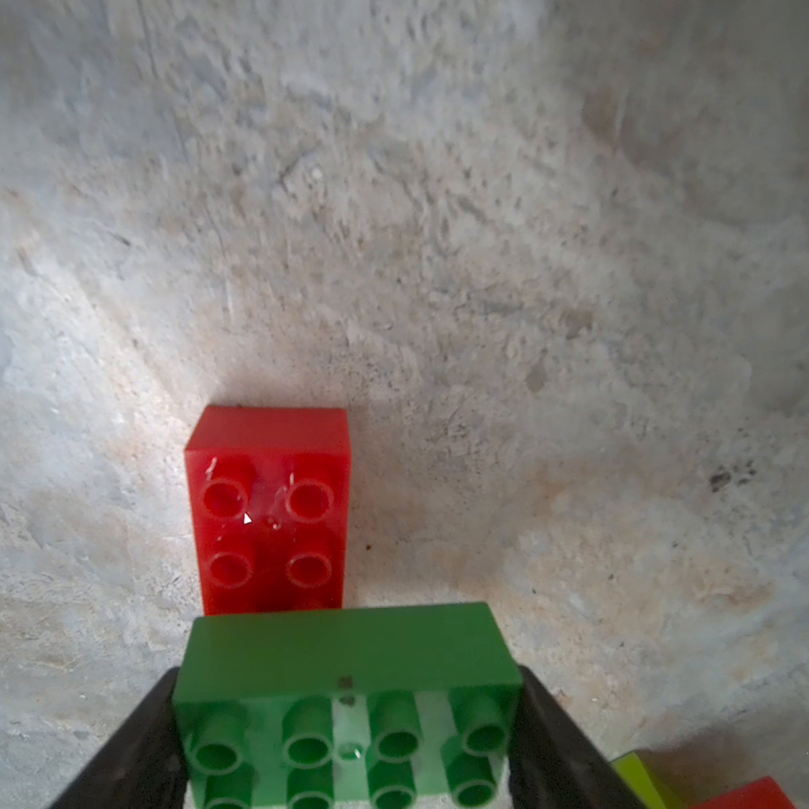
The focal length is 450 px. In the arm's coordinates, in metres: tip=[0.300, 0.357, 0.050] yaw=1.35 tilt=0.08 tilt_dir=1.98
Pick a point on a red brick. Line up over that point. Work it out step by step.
Red brick: pixel (271, 503)
Going straight down, the gripper lands at: (342, 685)
Offset right in the picture ≈ -0.014 m
Offset up in the picture ≈ 0.035 m
Picture right, in the arm's axes = (cos(yaw), sin(yaw)) = (cos(1.35), sin(1.35)) = (0.219, 0.976)
Picture up, in the arm's axes = (-sin(yaw), cos(yaw)) = (-0.976, 0.219)
Move = offset right × picture right + offset up × picture up = -0.014 × (0.219, 0.976) + 0.035 × (-0.976, 0.219) = (-0.037, -0.006) m
Goal = tip + move = (0.300, 0.357) + (-0.037, -0.006) = (0.263, 0.351) m
Length of the move = √((-0.037)² + (-0.006)²) = 0.037 m
Lined up already (within 0.02 m)? 0.037 ≥ 0.02, so no
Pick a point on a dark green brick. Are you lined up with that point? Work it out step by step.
Dark green brick: pixel (344, 652)
Going straight down, the gripper lands at: (342, 685)
Offset right in the picture ≈ 0.000 m
Offset up in the picture ≈ 0.013 m
Picture right, in the arm's axes = (cos(yaw), sin(yaw)) = (cos(1.35), sin(1.35)) = (0.219, 0.976)
Picture up, in the arm's axes = (-sin(yaw), cos(yaw)) = (-0.976, 0.219)
Move = offset right × picture right + offset up × picture up = 0.000 × (0.219, 0.976) + 0.013 × (-0.976, 0.219) = (-0.013, 0.003) m
Goal = tip + move = (0.300, 0.357) + (-0.013, 0.003) = (0.287, 0.360) m
Length of the move = √((-0.013)² + 0.003²) = 0.013 m
Lined up (within 0.02 m)? 0.013 < 0.02, so yes
